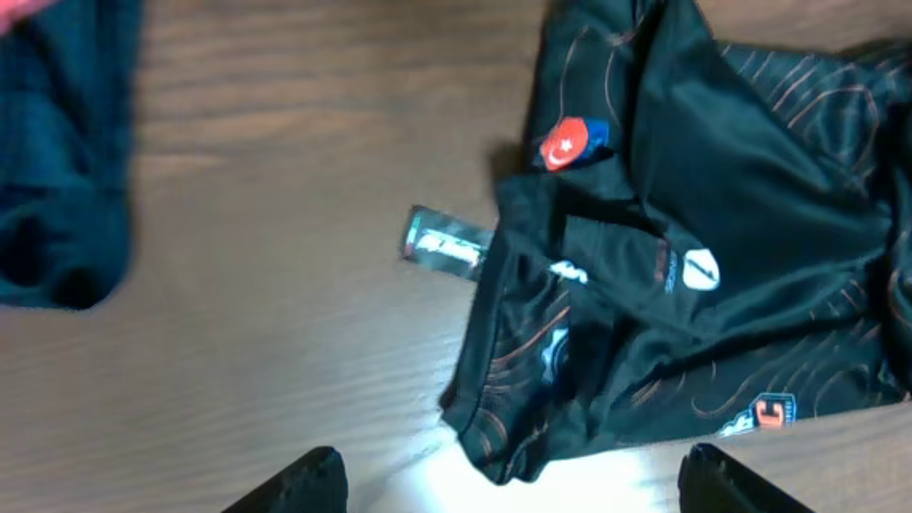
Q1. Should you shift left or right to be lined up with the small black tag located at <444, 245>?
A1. Left

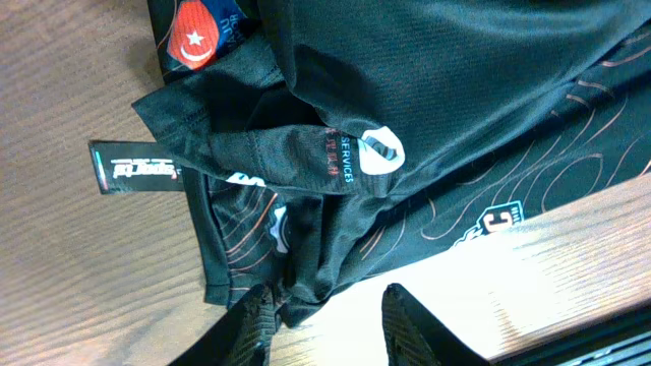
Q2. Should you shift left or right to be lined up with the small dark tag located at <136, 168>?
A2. Left

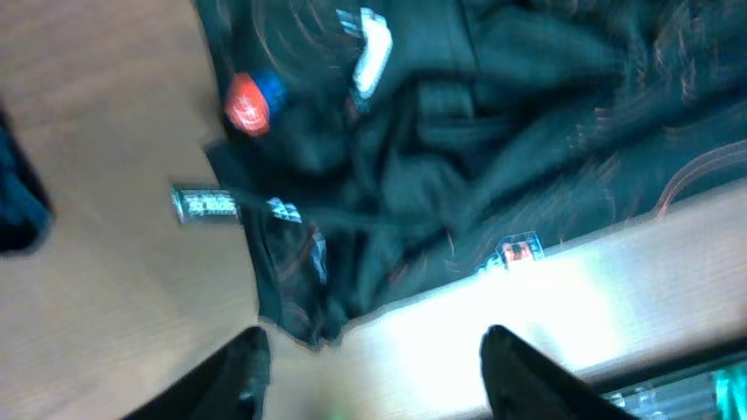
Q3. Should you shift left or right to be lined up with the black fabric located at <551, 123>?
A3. Right

